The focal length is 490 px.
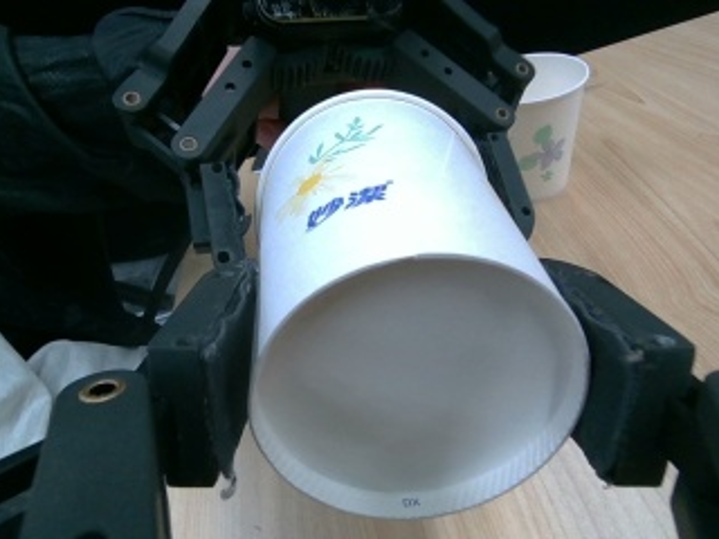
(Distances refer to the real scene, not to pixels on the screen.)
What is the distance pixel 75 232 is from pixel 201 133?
11.40 inches

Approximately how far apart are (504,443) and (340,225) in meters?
0.046

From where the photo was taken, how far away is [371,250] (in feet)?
0.225

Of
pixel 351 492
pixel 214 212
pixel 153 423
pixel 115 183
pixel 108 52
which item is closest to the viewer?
pixel 153 423

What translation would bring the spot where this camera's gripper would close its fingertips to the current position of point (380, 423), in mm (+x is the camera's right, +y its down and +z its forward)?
(-4, 17, -32)

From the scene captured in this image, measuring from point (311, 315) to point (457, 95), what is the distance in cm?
11.5

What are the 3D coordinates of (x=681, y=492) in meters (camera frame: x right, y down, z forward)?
(0.045, 0.031, 0.068)

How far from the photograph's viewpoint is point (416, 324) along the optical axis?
0.240 ft

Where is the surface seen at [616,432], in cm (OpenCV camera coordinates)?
(3.8, 2.4, 7.3)

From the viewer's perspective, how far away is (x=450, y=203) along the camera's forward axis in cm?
7.8

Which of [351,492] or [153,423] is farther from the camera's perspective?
[351,492]

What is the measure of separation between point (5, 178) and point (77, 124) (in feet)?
0.206

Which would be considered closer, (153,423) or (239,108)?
(153,423)

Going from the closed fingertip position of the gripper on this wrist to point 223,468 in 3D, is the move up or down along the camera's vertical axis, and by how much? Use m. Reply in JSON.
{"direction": "down", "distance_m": 0.022}

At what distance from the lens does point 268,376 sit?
0.075 meters

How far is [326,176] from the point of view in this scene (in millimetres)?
87

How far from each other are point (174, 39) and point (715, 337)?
10.44 inches

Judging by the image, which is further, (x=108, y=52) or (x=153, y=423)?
(x=108, y=52)

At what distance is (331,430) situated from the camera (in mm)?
80

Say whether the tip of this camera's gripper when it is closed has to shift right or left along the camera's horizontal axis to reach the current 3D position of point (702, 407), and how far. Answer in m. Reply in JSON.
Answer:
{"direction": "right", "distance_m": 0.037}

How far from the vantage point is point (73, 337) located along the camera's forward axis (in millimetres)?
360

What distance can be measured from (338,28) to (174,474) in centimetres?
13.8

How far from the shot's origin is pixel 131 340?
0.383m

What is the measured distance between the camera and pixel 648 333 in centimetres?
7.1

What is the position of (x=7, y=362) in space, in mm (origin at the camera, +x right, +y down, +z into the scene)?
(-216, 57, 295)

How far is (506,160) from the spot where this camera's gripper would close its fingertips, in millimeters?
75

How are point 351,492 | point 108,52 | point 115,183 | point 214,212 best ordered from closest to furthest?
point 351,492
point 214,212
point 108,52
point 115,183
